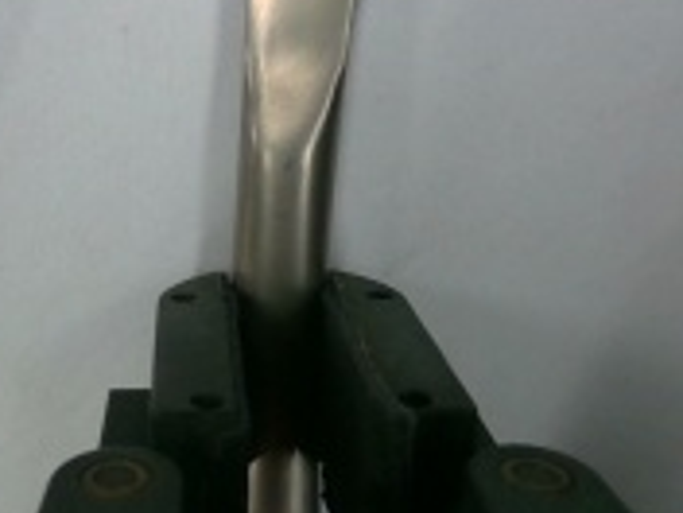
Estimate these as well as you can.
What's the distance to the knife at (296, 169) from the camera position? Around 98 millimetres
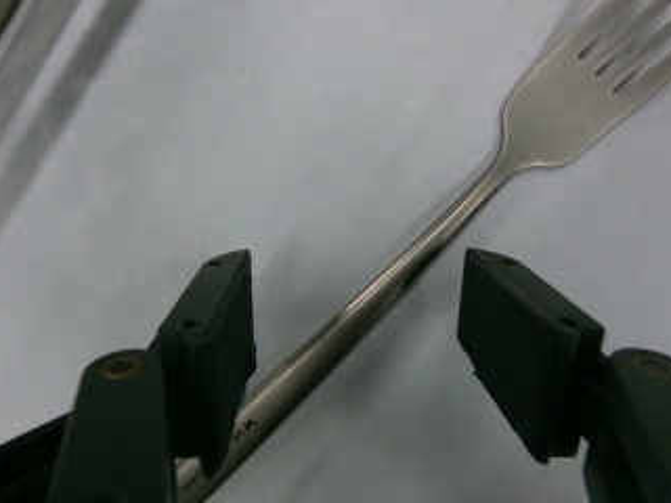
What's the distance to the point at (508, 376) from the camera position? Around 81 millimetres
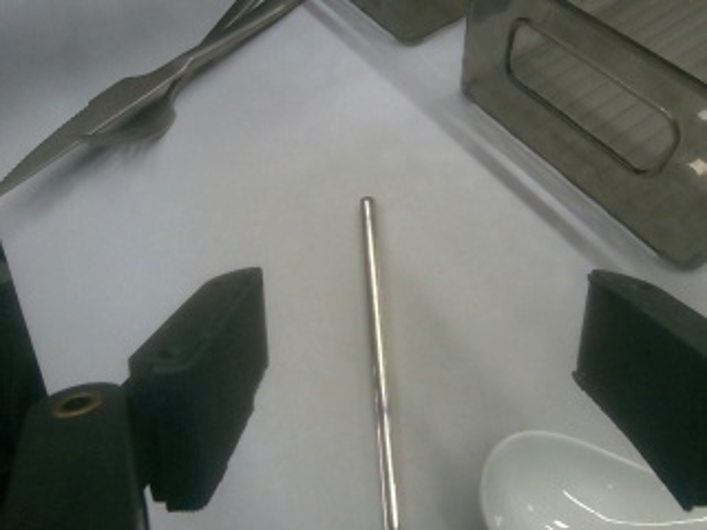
What's the distance to the white spoon bowl at (577, 489) from the camera position? Around 159 millimetres
